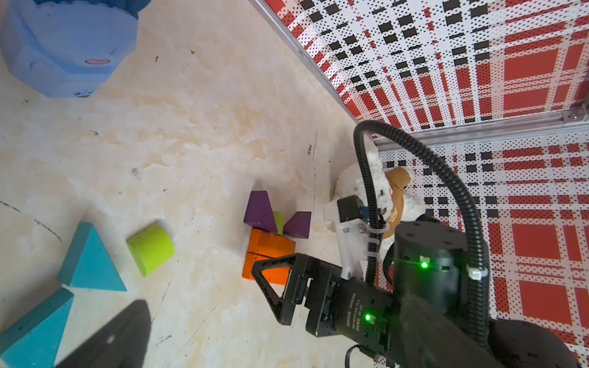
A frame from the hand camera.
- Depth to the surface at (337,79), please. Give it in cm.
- 62.3 cm
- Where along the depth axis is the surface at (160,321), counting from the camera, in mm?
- 251 mm
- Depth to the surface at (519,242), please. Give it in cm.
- 64.6 cm
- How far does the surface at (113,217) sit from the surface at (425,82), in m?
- 0.642 m
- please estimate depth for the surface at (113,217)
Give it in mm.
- 218 mm
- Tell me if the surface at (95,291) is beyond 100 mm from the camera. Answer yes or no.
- yes
